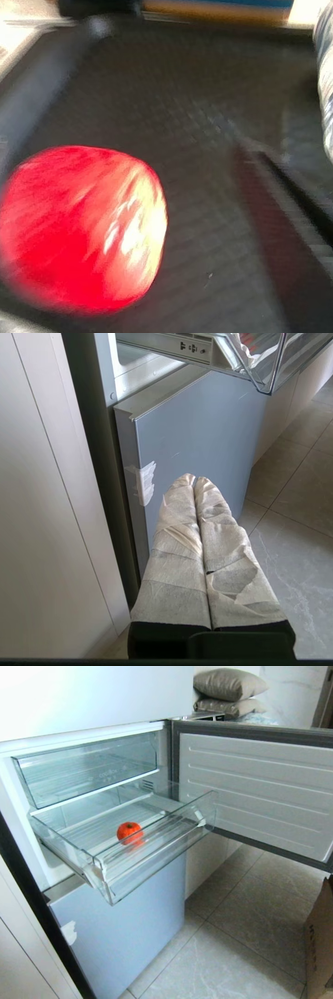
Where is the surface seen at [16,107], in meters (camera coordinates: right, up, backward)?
(-0.126, 0.050, -0.290)

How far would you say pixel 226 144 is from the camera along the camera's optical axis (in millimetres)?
288

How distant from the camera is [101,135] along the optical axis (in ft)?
0.96

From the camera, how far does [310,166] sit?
280mm

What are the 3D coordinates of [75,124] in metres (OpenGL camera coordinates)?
(-0.077, 0.035, -0.298)

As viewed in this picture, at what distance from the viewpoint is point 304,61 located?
36.2 centimetres

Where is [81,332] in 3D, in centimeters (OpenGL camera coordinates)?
(-4.6, -8.9, -19.3)

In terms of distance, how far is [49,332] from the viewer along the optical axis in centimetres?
19.1

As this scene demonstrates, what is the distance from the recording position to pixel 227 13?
1.339 feet

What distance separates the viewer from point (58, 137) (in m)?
0.29

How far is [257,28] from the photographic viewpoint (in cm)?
38.3

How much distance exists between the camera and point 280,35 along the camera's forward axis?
14.87 inches
